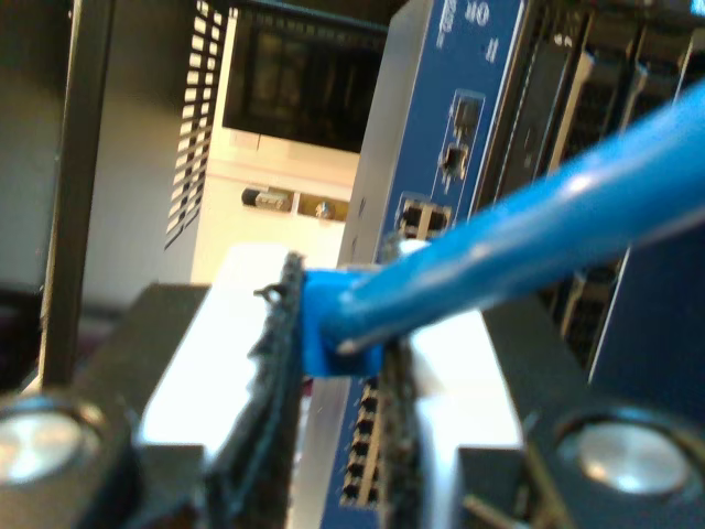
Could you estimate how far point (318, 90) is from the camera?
262.6cm

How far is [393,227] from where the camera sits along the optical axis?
364mm

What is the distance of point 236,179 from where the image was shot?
8.195 feet

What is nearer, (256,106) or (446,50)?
(446,50)

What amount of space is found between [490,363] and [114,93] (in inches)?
12.97

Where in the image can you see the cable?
[529, 237]

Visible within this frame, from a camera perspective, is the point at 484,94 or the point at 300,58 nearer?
the point at 484,94

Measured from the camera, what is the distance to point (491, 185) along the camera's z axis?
0.35 meters

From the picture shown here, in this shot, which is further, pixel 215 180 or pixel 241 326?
pixel 215 180

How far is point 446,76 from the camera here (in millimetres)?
342

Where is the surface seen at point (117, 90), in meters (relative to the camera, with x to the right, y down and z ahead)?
(-0.130, -0.091, 0.360)

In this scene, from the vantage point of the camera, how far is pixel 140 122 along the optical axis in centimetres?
42.1

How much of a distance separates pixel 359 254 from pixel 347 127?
7.455 ft

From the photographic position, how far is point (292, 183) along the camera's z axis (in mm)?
2533

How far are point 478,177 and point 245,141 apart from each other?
2231mm

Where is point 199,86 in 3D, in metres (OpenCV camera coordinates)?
(-0.143, -0.156, 0.600)

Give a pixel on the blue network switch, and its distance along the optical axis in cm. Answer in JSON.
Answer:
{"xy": [441, 132], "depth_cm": 35.0}

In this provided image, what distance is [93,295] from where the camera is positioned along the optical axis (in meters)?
0.39

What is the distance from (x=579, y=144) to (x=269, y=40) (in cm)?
241.1
